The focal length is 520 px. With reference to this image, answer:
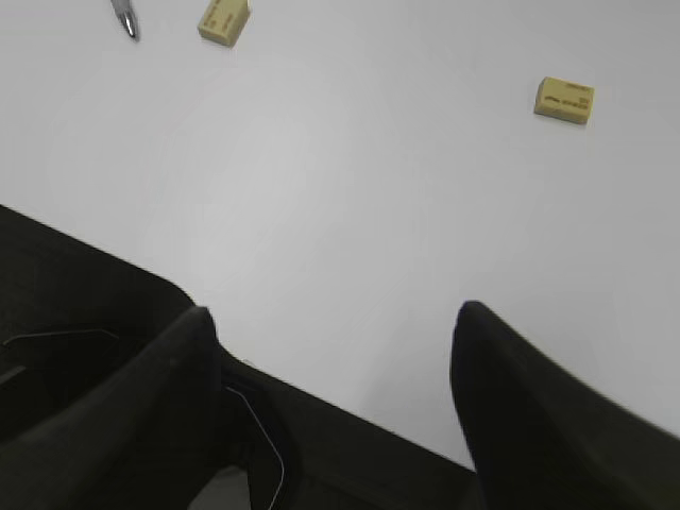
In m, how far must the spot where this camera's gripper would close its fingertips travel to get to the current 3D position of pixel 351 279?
0.19

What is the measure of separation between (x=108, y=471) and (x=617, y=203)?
32.5cm

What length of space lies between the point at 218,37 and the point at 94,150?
4.17 inches

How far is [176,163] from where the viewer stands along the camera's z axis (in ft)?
1.06

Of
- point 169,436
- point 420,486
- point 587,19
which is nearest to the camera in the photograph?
point 169,436

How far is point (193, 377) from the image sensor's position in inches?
4.00

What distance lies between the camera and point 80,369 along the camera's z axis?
2.661 ft

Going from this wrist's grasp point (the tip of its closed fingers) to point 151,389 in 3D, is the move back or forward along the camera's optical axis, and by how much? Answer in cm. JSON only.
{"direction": "back", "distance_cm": 3.8}

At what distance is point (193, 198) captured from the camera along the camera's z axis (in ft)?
1.04

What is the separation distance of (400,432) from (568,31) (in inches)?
10.99

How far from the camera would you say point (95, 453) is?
67 mm

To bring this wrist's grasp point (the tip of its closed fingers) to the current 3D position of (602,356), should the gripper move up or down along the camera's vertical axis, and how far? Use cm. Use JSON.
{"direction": "down", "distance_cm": 4.3}

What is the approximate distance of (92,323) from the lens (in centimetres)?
97.4

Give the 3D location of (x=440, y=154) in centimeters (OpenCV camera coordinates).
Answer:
(6.2, -5.1, 32.7)

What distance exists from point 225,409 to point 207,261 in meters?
0.64

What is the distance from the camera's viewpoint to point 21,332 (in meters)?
0.99

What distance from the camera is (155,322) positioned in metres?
0.99

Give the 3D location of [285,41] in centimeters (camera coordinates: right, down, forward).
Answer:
(-3.8, -12.8, 34.6)

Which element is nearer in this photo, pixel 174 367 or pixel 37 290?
pixel 174 367

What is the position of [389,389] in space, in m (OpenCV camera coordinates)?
(0.026, 0.086, 0.292)

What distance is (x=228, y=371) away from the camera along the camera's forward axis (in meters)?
0.96

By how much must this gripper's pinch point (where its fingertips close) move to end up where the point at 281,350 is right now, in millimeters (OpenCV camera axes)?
(-34, 40, 176)

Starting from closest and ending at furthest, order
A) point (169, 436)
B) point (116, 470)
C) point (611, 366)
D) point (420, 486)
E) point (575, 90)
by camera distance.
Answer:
1. point (116, 470)
2. point (169, 436)
3. point (611, 366)
4. point (575, 90)
5. point (420, 486)

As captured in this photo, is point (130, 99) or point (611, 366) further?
point (130, 99)

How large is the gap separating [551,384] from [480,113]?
0.904ft

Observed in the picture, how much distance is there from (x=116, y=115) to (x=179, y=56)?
0.06 metres

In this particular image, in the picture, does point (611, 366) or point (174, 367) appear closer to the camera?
point (174, 367)
